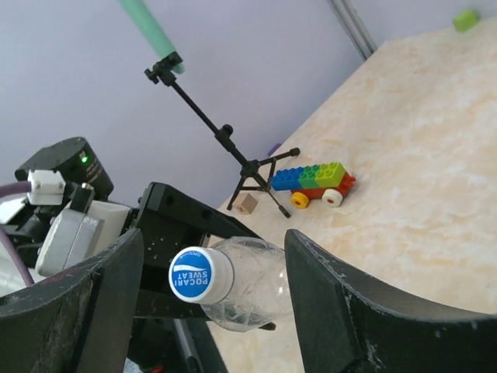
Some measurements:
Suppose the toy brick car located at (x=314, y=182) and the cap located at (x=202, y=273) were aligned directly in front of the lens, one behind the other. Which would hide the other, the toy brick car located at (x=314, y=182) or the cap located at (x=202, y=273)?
the cap
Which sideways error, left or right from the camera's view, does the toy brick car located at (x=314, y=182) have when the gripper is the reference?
right
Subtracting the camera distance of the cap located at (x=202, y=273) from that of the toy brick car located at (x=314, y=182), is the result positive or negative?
positive
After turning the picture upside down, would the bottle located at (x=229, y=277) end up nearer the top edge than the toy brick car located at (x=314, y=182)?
yes
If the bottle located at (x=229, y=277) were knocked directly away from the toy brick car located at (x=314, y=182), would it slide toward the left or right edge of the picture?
left
